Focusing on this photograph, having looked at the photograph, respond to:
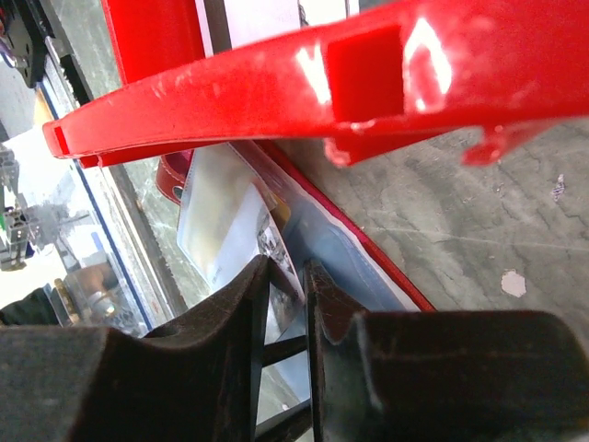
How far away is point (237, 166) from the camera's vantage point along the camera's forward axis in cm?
15.1

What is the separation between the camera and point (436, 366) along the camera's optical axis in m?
0.032

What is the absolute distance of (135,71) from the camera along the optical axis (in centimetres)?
13.2

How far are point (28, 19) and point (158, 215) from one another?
214 mm

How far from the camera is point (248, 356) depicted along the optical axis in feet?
0.288

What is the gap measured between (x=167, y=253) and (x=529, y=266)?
9.06 inches

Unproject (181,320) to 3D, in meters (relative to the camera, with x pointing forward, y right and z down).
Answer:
(0.084, -0.028, 0.024)

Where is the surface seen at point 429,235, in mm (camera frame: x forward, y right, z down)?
(116, 41, 5)

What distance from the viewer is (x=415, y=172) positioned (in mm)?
113

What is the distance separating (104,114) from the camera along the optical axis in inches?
2.60

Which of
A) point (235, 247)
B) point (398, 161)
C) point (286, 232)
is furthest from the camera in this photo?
point (235, 247)

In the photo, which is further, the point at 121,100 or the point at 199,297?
the point at 199,297

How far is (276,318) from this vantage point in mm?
154

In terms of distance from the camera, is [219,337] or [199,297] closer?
[219,337]

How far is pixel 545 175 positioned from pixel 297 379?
0.151 m

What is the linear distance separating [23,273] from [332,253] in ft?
3.776

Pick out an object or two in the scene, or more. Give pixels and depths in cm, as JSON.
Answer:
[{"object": "card", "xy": [241, 239], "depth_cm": 16.3}, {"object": "bench", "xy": [479, 212], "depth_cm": 10.3}, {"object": "red bin", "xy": [276, 83], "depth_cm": 3.5}, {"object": "holder", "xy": [350, 253], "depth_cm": 13.4}]

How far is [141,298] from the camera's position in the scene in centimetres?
33.3
